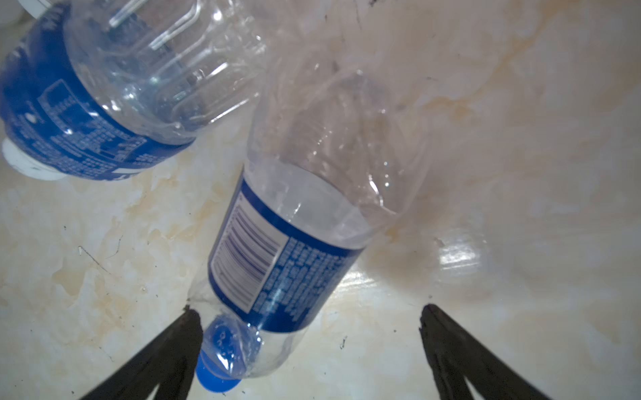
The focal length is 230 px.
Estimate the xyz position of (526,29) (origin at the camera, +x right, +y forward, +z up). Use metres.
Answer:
(0.085, 0.094, 0.066)

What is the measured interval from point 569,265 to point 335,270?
0.111 meters

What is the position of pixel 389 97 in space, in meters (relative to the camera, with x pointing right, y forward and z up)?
(0.033, 0.109, 0.047)

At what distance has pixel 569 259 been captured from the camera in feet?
0.356

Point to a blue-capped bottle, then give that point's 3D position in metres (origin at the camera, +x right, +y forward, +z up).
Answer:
[287,255], at (-0.011, 0.074, -0.017)

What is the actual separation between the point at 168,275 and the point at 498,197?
205 mm

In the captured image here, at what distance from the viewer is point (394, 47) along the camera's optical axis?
0.105m

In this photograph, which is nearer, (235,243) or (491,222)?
(235,243)

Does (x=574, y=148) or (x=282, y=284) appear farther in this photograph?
(x=574, y=148)

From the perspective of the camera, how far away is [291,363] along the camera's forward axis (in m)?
0.152

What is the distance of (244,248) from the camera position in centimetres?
7.8

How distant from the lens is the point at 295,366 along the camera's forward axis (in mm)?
152

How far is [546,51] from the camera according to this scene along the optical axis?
3.73 inches

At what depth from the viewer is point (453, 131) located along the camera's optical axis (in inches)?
4.21

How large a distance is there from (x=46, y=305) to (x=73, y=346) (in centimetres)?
4.2

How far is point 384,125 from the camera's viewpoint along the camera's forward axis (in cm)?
11.2

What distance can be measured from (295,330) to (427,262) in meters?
0.075
